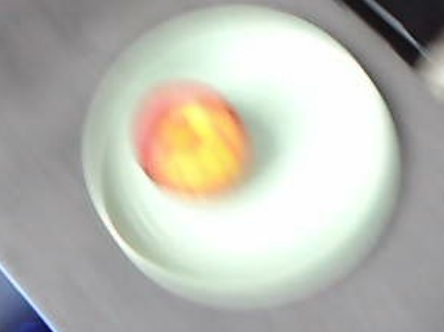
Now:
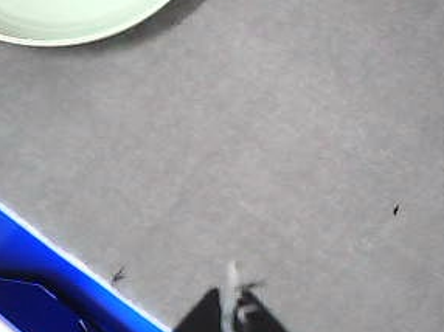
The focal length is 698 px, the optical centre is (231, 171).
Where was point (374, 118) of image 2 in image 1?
out of view
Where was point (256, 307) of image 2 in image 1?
on the gripper
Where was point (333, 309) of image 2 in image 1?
out of view
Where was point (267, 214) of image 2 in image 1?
out of view
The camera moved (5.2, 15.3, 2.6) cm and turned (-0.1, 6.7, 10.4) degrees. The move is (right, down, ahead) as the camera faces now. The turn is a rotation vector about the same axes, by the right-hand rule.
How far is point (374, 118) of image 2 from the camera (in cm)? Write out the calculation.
Same point in image 1: out of view, so can't triangulate
Estimated depth ~ 41.9 cm
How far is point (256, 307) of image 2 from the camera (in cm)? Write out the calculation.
Same point in image 1: it moves with the camera, so can't triangulate
Estimated depth ~ 11.9 cm
